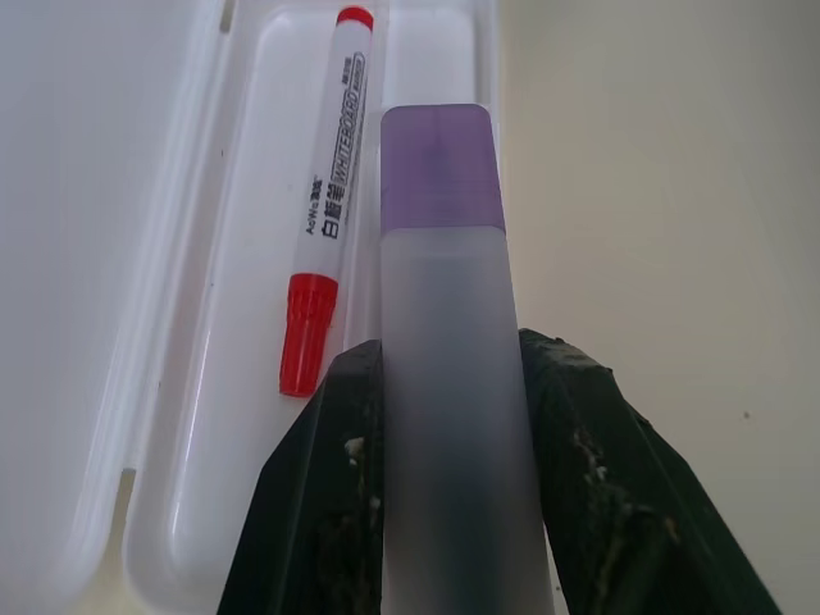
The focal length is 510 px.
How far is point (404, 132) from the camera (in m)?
0.109
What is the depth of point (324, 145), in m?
0.150
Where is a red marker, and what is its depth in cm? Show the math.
Pixel: (323, 224)
Opposite edges: (305, 197), (349, 205)
Size in pixels = sqrt((349 - 305)^2 + (205 - 197)^2) = 45 px
Physical size ≈ 1.3 cm
Depth = focal length * physical size / size in pixels = 510 * 1.3 / 45 = 14.7 cm
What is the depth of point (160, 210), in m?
0.154
